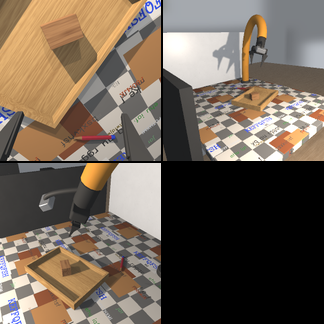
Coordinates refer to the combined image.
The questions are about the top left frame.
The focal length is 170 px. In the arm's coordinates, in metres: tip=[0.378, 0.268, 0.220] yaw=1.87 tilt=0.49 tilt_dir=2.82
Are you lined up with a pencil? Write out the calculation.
Pencil: at (95, 137)
Going straight down, the gripper lands at: (48, 50)
Offset right in the image ≈ 0.090 m
Offset up in the image ≈ -0.195 m
Image right, in the arm's axes = (cos(yaw), sin(yaw)) = (cos(1.87), sin(1.87)) = (-0.295, 0.956)
Image up, in the arm's axes = (-sin(yaw), cos(yaw)) = (-0.956, -0.295)
Move = offset right × image right + offset up × image up = 0.090 × (-0.295, 0.956) + (-0.195) × (-0.956, -0.295) = (0.160, 0.144) m
New position = tip + move = (0.378, 0.268) + (0.160, 0.144) = (0.538, 0.412) m
Length of the move = √(0.160² + 0.144²) = 0.215 m
Lined up (within 0.02 m)? 0.215 ≥ 0.02, so no
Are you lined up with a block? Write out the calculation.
Block: at (62, 30)
Going straight down, the gripper lands at: (48, 50)
Offset right in the image ≈ 0.020 m
Offset up in the image ≈ 0.035 m
Image right, in the arm's axes = (cos(yaw), sin(yaw)) = (cos(1.87), sin(1.87)) = (-0.295, 0.956)
Image up, in the arm's axes = (-sin(yaw), cos(yaw)) = (-0.956, -0.295)
Move = offset right × image right + offset up × image up = 0.020 × (-0.295, 0.956) + 0.035 × (-0.956, -0.295) = (-0.039, 0.009) m
New position = tip + move = (0.378, 0.268) + (-0.039, 0.009) = (0.339, 0.277) m
Length of the move = √((-0.039)² + 0.009²) = 0.040 m
Lined up (within 0.02 m)? 0.040 ≥ 0.02, so no
